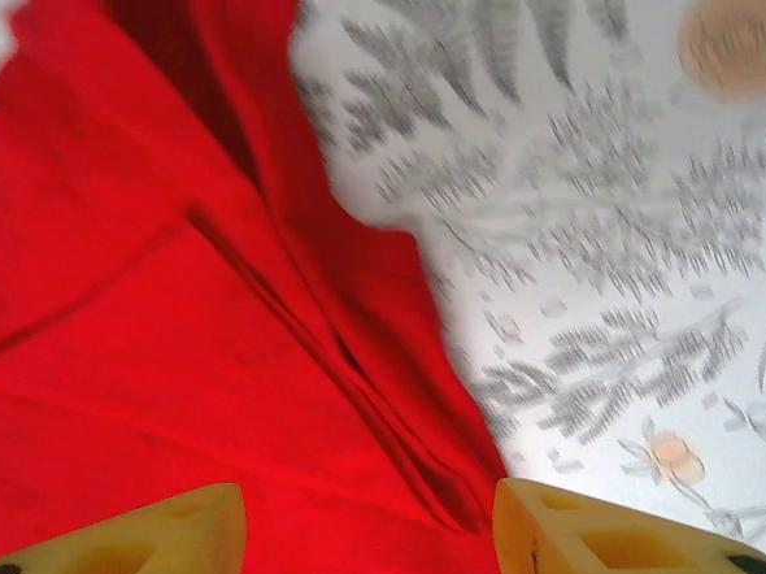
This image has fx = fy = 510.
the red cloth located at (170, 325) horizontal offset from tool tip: 8 cm to the left.
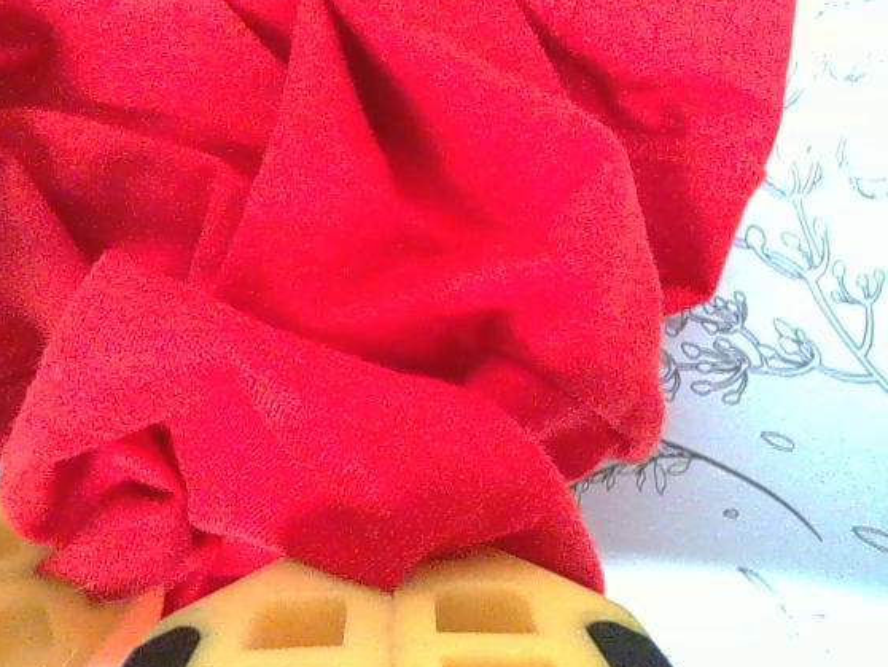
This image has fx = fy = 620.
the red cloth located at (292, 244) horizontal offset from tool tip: 2 cm to the left.
